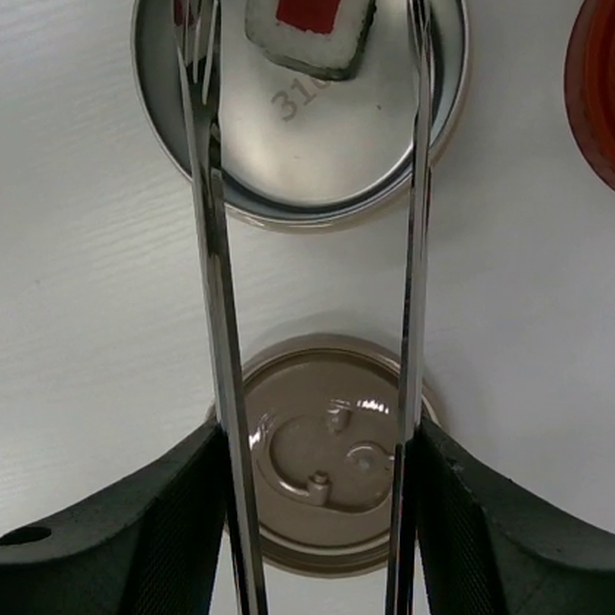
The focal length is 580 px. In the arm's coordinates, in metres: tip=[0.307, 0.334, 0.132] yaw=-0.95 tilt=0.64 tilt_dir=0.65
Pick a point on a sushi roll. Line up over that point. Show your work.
Sushi roll: at (308, 31)
Spot straight below the gripper: (325, 335)
Offset right in the picture ≈ -0.007 m
Offset up in the picture ≈ 0.116 m
Picture right, in the arm's axes = (cos(yaw), sin(yaw)) = (cos(-0.95), sin(-0.95)) = (0.582, -0.813)
Picture up, in the arm's axes = (-sin(yaw), cos(yaw)) = (0.813, 0.582)
Move = offset right * picture right + offset up * picture up = -0.007 * (0.582, -0.813) + 0.116 * (0.813, 0.582) = (0.090, 0.073) m
New position = tip + move = (0.307, 0.334) + (0.090, 0.073) = (0.397, 0.407) m
Length of the move = sqrt(0.090^2 + 0.073^2) = 0.116 m
Lined up already (within 0.02 m)? 0.116 >= 0.02, so no
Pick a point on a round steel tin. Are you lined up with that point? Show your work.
Round steel tin: at (321, 393)
Spot straight below the gripper: (325, 335)
Offset right in the picture ≈ -0.001 m
Offset up in the picture ≈ -0.026 m
Picture right, in the arm's axes = (cos(yaw), sin(yaw)) = (cos(-0.95), sin(-0.95)) = (0.582, -0.813)
Picture up, in the arm's axes = (-sin(yaw), cos(yaw)) = (0.813, 0.582)
Move = offset right * picture right + offset up * picture up = -0.001 * (0.582, -0.813) + (-0.026) * (0.813, 0.582) = (-0.022, -0.014) m
New position = tip + move = (0.307, 0.334) + (-0.022, -0.014) = (0.285, 0.320) m
Length of the move = sqrt((-0.022)^2 + (-0.014)^2) = 0.026 m
Lined up (within 0.02 m)? 0.026 >= 0.02, so no
